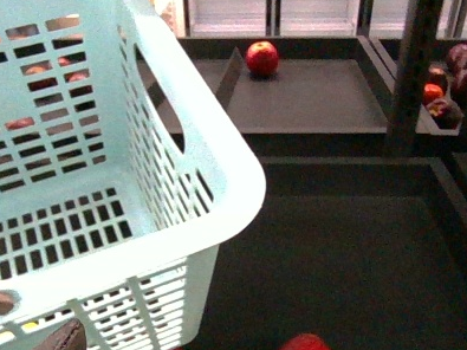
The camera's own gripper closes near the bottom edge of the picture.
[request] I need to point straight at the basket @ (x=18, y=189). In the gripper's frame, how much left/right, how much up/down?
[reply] left: 0.220 meters and down: 0.117 meters
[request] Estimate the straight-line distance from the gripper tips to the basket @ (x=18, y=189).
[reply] around 0.413 meters
